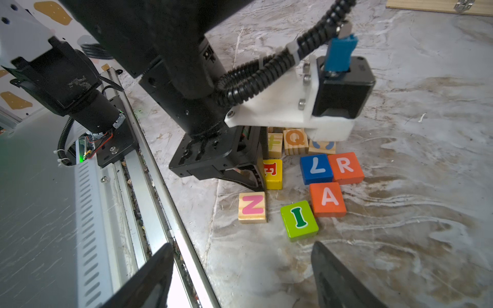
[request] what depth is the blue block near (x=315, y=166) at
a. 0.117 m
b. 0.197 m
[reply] b
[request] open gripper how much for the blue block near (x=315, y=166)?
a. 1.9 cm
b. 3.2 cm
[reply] b
